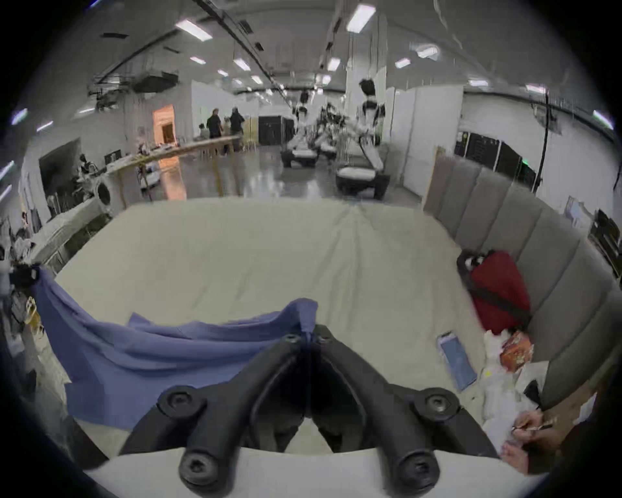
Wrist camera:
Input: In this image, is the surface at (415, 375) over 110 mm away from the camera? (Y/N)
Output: Y
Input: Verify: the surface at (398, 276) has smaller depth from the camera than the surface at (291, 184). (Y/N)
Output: Y
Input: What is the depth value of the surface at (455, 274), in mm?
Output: 495
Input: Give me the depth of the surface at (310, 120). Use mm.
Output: 2911
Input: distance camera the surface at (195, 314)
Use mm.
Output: 351
